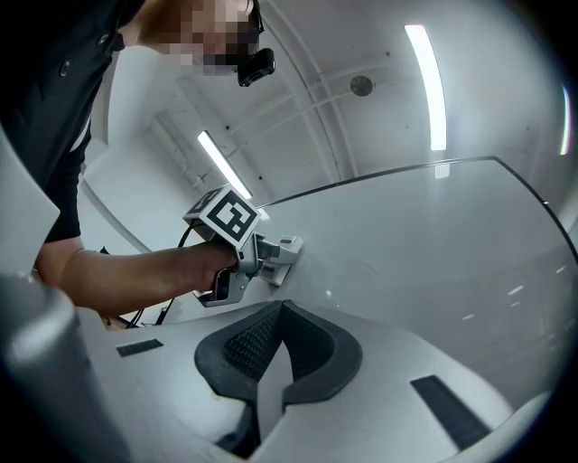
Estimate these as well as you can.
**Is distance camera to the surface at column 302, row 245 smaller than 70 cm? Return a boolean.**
true

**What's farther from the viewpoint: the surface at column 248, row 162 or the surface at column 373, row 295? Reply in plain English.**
the surface at column 248, row 162

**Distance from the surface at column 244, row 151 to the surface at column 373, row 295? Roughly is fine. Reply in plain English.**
They're about 270 cm apart.

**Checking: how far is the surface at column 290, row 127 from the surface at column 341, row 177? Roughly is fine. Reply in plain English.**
They're about 114 cm apart.

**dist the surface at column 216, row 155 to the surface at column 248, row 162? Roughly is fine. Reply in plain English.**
The distance is about 72 cm.

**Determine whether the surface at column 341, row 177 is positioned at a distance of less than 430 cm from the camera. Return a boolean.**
true

